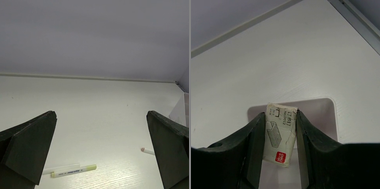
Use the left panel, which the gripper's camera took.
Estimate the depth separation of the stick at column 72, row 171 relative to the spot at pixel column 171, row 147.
33.1 centimetres
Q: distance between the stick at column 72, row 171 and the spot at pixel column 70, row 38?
53.1 centimetres
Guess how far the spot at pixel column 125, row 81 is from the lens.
85.6 centimetres
